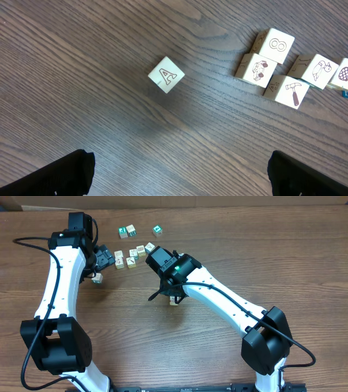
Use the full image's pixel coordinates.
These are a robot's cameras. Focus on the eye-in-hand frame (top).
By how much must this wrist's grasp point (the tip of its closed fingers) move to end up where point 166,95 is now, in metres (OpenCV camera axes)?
(-0.010, -0.038, 0.133)

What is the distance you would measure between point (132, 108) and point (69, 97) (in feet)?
0.275

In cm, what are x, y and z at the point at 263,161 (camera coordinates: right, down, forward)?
(12.4, 8.7, 24.6)

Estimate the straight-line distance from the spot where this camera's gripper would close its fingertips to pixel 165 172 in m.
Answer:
0.169

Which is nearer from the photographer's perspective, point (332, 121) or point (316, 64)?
point (316, 64)

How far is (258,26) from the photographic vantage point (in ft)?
0.699

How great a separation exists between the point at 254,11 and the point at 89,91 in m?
0.227

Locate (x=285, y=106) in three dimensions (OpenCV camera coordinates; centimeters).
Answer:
(14.6, 1.1, 23.2)

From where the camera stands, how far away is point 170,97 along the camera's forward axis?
22.9 cm

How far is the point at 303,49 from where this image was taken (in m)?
0.218

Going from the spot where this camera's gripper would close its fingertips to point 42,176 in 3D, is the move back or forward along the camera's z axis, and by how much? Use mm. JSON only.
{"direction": "back", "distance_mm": 31}

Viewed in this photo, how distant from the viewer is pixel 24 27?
0.212m

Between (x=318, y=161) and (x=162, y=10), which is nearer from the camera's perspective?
(x=162, y=10)

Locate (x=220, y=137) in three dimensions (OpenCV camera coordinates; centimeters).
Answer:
(6.3, 5.2, 23.9)

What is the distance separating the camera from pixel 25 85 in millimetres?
225

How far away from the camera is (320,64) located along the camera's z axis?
192 mm

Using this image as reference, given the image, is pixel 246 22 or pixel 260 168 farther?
pixel 260 168

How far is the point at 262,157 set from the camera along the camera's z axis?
0.245 metres

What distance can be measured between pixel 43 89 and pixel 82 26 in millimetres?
96

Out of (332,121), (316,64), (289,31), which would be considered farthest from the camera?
(332,121)

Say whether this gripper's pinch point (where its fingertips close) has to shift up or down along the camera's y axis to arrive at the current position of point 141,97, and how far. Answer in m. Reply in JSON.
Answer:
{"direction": "up", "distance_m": 0.036}

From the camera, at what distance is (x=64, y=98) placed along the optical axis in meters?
0.228

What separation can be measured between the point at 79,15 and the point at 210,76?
0.575 feet

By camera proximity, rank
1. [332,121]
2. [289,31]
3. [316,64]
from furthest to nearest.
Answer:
[332,121] > [289,31] > [316,64]

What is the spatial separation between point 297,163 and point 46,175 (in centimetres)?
10.2

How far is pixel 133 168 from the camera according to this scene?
24.7cm

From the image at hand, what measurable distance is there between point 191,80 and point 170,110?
4.8 centimetres
